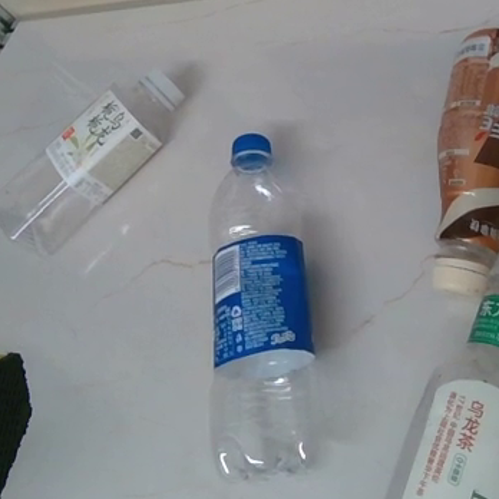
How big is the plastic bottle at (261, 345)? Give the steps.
True size ≈ 22.7 cm
Edges: (258, 135), (263, 476)
Size in the image = sqrt((263 - 258)^2 + (476 - 135)^2) = 341 px
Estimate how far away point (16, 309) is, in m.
0.498
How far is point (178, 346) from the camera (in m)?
0.407
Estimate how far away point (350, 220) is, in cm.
39.9
